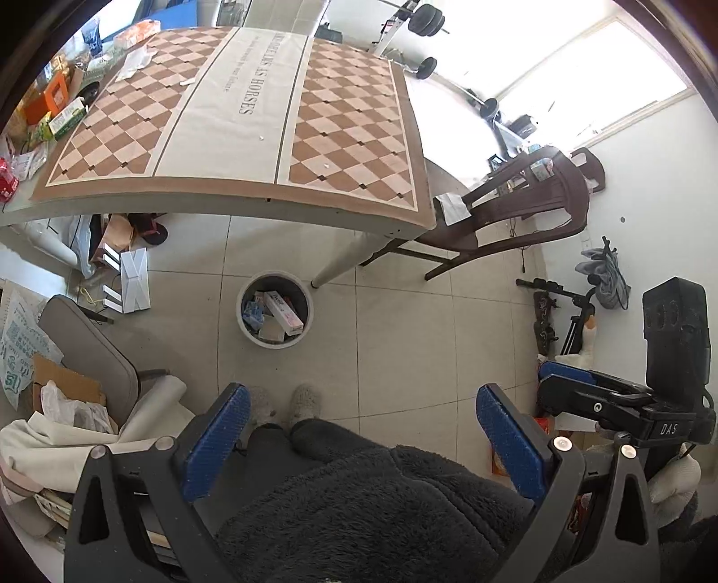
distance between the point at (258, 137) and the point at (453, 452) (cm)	157.0
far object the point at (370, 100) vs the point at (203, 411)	point at (203, 411)
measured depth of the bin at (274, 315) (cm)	84.8
